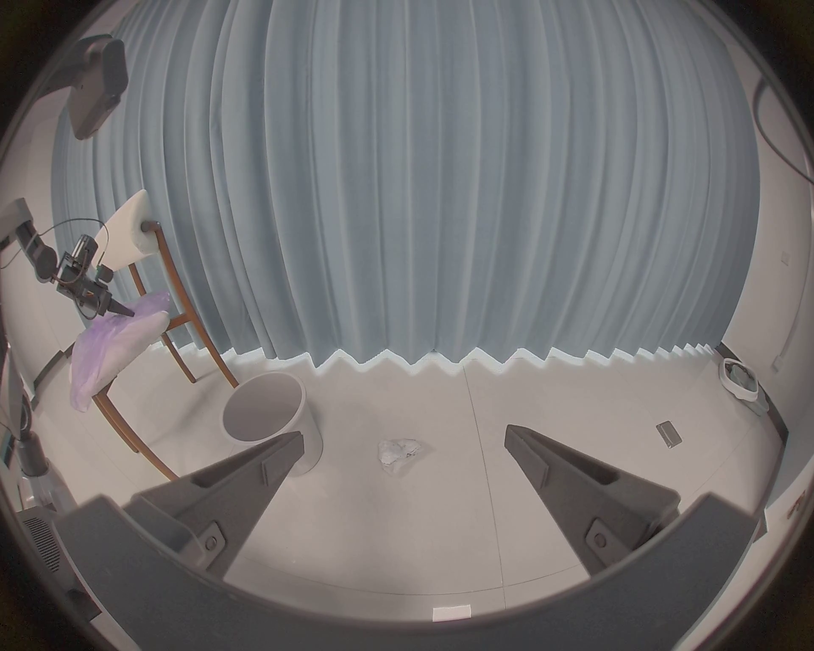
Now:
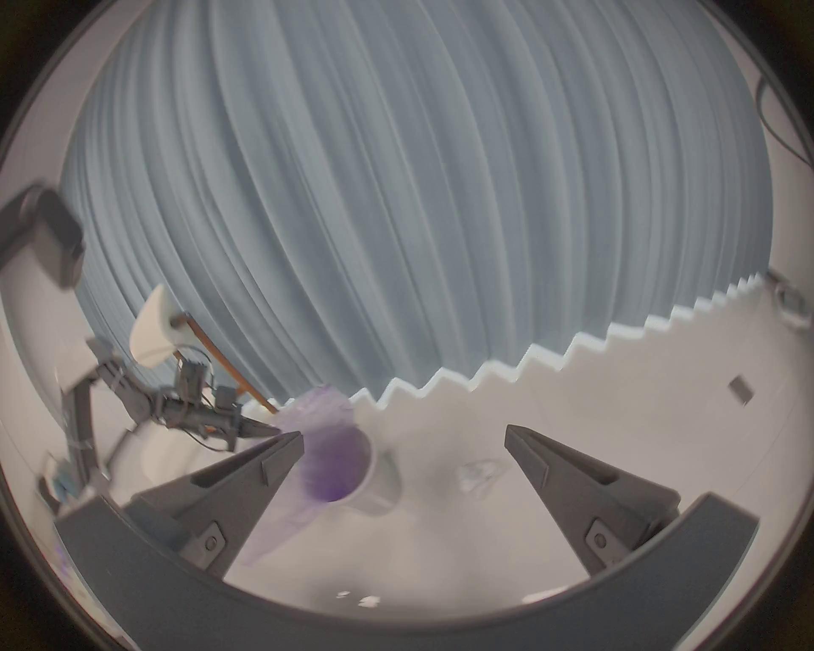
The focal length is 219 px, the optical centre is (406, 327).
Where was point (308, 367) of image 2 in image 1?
[258, 316]
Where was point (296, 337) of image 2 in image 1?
[255, 281]
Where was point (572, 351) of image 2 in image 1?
[513, 362]
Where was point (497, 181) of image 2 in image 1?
[482, 186]
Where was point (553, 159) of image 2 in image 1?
[537, 182]
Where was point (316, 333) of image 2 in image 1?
[275, 283]
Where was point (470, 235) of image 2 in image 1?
[445, 227]
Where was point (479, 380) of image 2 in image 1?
[420, 368]
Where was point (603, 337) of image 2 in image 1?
[543, 357]
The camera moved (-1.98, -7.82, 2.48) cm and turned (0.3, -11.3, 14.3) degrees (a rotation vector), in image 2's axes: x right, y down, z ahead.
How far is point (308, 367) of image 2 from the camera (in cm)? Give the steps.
Match in image 1: (258, 316)
Lens distortion: too large to triangulate
Depth ~ 85.2 cm
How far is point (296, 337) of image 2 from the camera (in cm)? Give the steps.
Match in image 1: (255, 281)
Lens distortion: too large to triangulate
Depth ~ 77.2 cm
